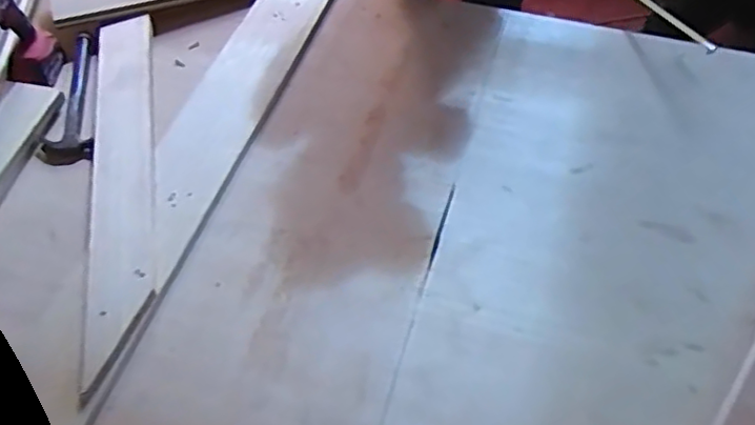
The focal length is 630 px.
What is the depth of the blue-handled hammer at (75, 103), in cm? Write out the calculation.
Edges: (90, 35), (46, 163)
True span parallel to the image plane ≈ 25.7 cm
Apparent span = √((90 - 46)² + (163 - 35)²) = 135 px
Depth = focal length × true span / apparent span = 630 × 25.7 / 135 = 119.9 cm
